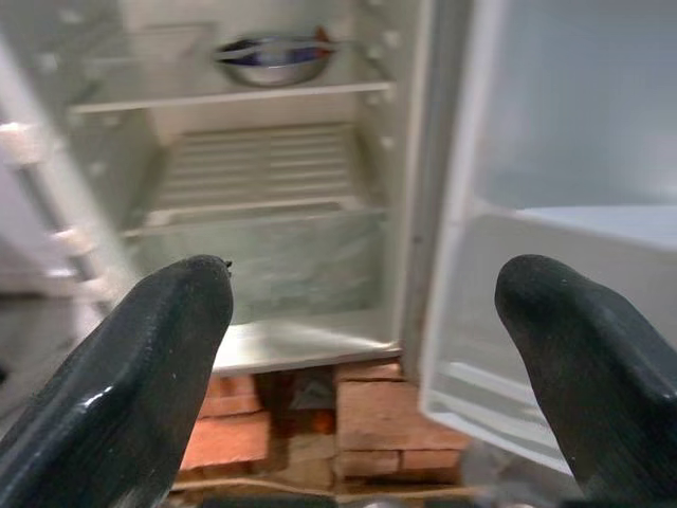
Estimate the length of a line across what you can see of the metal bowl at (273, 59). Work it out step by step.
True size ~ 13.7 cm
Opposite edges: (220, 66), (334, 52)
Size in the image = sqrt((334 - 220)**2 + (66 - 52)**2) = 115 px
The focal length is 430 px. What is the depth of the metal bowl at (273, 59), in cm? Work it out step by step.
Distance from the camera = focal length * true size / size in the image = 430 * 13.7 / 115 = 51.2 cm
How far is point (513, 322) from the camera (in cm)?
9.7
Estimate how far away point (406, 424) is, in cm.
68.7
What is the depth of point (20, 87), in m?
0.41
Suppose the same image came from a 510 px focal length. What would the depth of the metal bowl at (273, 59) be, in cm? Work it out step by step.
Distance from the camera = focal length * true size / size in the image = 510 * 13.7 / 115 = 60.8 cm
